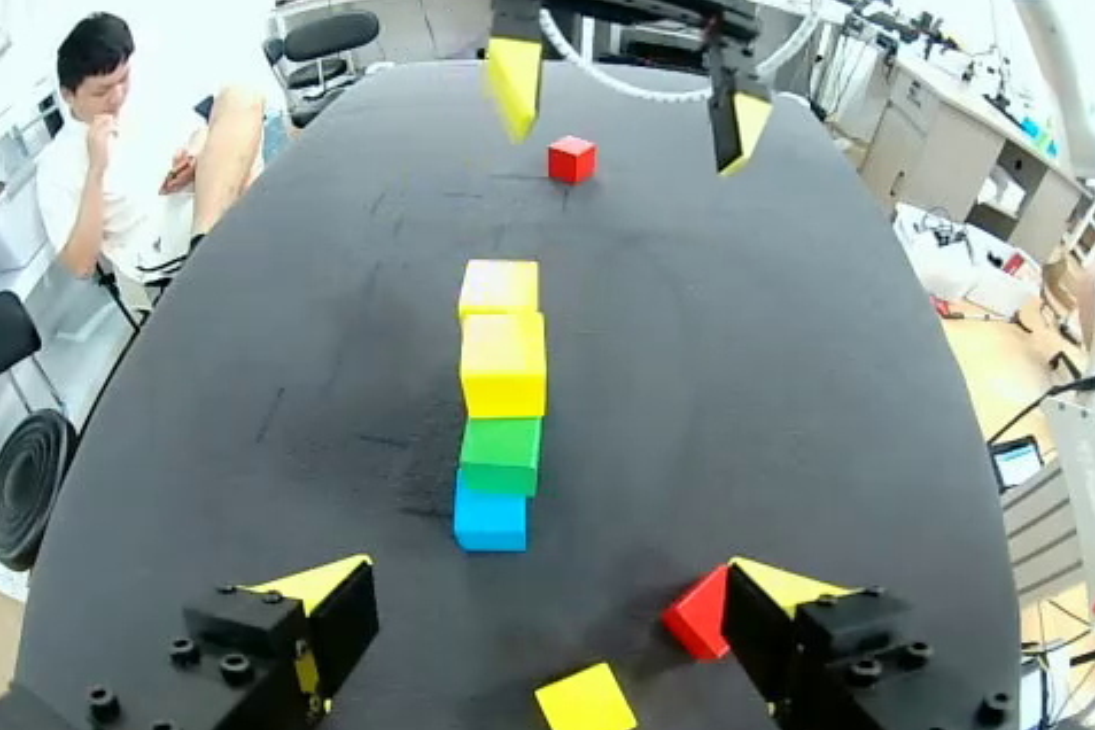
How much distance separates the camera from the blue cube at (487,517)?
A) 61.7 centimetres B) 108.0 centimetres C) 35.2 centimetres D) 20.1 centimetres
D
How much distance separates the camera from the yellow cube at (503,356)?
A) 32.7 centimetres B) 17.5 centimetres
B
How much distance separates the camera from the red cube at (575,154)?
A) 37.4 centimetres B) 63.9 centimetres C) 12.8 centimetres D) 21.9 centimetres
A
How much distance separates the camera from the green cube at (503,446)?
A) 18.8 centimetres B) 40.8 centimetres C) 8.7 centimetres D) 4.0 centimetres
A
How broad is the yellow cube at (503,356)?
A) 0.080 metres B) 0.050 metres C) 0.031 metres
C
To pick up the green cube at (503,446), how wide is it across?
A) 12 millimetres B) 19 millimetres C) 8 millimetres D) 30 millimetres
D
